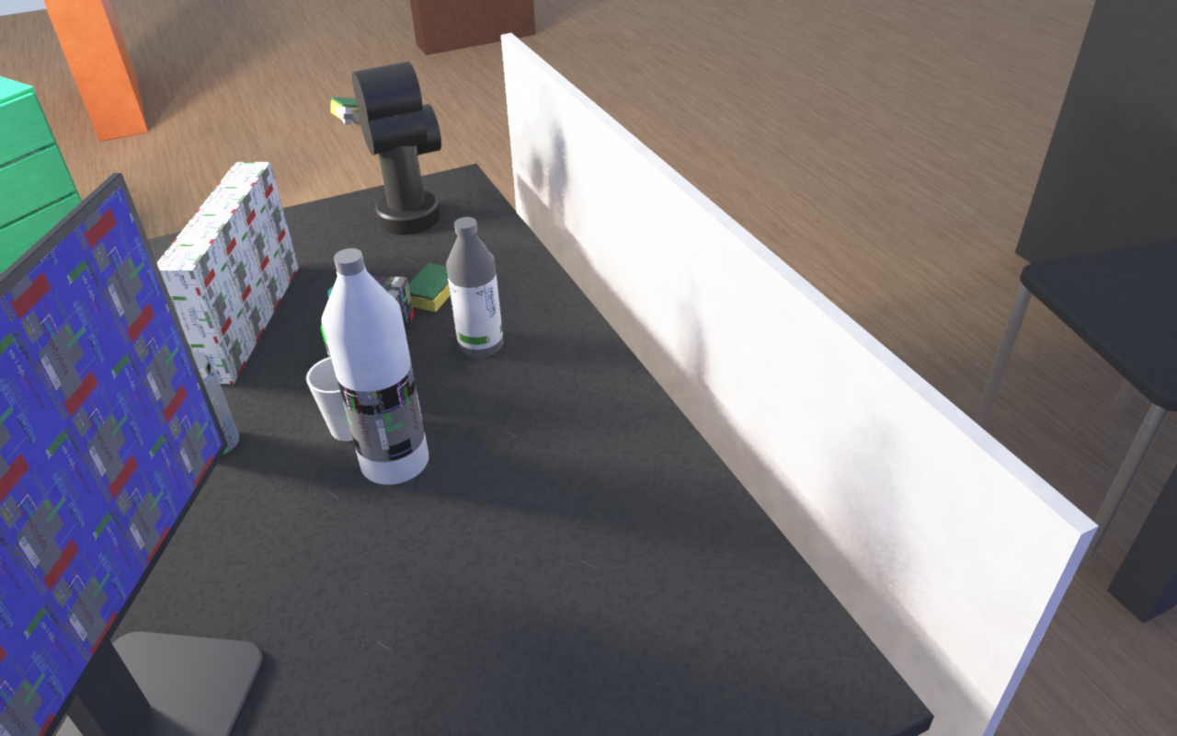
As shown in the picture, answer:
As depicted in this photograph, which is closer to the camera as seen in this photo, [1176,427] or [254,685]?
[254,685]

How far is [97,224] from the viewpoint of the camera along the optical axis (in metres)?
0.764

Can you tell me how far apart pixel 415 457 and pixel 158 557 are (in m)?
0.330

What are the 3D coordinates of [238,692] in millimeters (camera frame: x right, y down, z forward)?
(-352, 326, 910)

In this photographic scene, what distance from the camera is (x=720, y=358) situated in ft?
4.127

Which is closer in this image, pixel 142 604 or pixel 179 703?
pixel 179 703

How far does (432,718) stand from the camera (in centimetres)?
89.4

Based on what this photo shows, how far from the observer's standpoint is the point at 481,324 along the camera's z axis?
1.296m

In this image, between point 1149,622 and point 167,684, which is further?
point 1149,622

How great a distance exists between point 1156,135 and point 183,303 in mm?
2198

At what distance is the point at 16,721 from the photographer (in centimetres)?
70.2

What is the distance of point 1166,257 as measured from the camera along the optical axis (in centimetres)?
182.9

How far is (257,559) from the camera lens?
41.44 inches

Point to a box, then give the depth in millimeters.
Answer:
(231, 268), 1285 millimeters

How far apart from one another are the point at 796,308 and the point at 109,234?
0.706m

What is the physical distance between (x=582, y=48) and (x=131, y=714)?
145.32 inches

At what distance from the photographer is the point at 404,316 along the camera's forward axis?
136.9 cm

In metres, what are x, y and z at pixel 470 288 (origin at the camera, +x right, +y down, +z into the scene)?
(-0.164, -0.110, 1.255)
